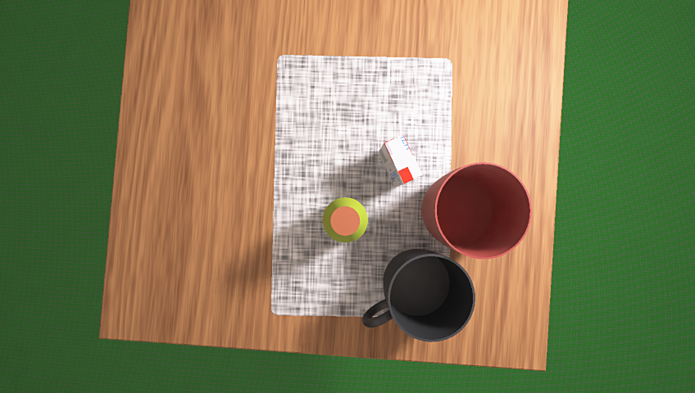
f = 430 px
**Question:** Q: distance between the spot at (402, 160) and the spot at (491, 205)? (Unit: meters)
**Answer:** Around 0.151 m

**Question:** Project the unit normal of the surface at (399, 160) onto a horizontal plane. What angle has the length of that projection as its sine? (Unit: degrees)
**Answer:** Around 0 deg

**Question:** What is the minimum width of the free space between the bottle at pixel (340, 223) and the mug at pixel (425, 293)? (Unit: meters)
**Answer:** Around 0.051 m

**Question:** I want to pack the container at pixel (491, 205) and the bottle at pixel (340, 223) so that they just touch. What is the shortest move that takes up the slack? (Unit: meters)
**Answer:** Around 0.069 m

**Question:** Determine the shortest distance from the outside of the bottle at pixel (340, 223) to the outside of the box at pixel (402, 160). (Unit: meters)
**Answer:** Around 0.050 m

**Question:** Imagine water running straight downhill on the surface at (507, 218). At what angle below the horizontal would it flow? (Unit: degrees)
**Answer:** Around 87 deg

